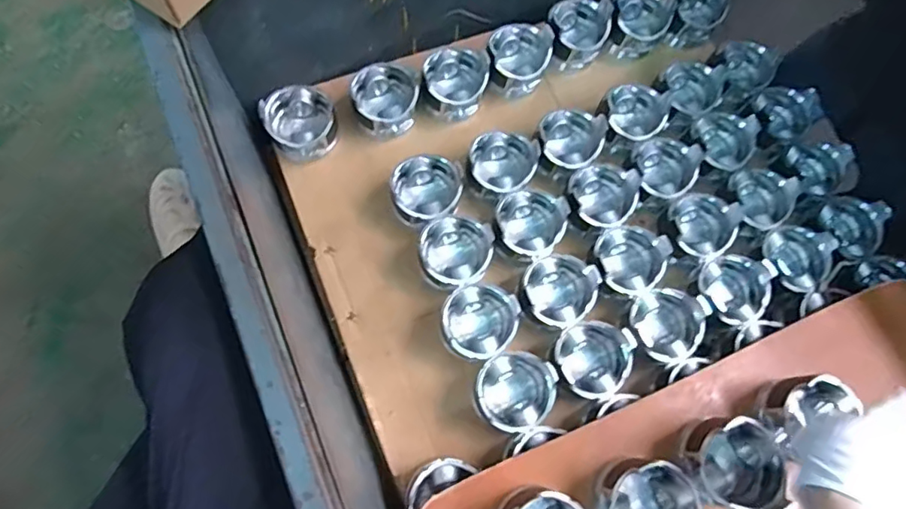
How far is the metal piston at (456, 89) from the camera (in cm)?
74.2
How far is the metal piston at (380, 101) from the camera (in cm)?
71.2
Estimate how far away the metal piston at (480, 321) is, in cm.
62.7
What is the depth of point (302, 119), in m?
0.660
